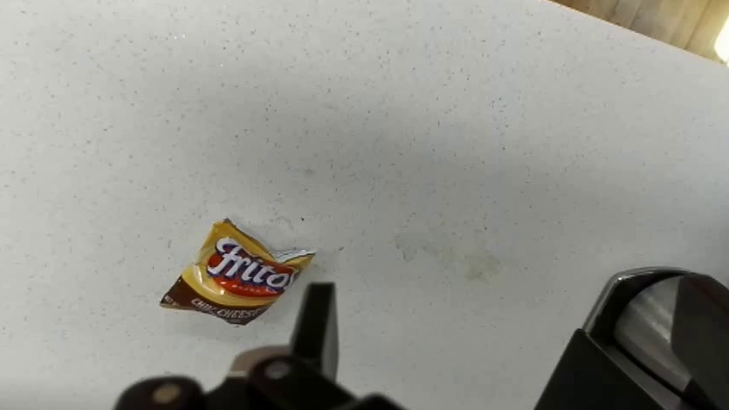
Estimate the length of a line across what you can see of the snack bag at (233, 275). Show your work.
True size ≈ 9.5 cm
Edges: (200, 251), (272, 303)
Size in pixels = √((272 − 200)² + (303 − 251)²) = 89 px
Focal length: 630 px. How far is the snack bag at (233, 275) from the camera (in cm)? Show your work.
Distance = focal length × true size ÷ size in pixels = 630 × 9.5 ÷ 89 = 67.2 cm
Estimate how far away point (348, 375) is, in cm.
77.1
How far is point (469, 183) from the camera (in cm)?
67.8
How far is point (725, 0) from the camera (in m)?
1.538
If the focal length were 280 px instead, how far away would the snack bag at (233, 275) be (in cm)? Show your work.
Distance = focal length × true size ÷ size in pixels = 280 × 9.5 ÷ 89 = 29.9 cm
